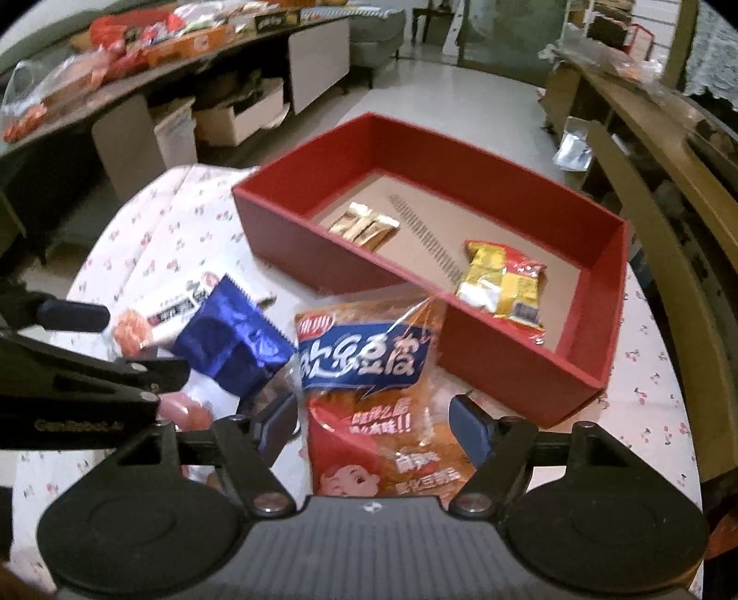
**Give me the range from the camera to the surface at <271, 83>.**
Around 75.0 centimetres.

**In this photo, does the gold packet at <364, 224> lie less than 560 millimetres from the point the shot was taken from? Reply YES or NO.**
YES.

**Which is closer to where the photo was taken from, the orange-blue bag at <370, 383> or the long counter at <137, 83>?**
The orange-blue bag.

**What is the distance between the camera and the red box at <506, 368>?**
Around 18.6 centimetres.

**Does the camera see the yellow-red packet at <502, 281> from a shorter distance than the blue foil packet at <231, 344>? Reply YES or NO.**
NO.

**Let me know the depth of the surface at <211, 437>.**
Around 8.3 centimetres.

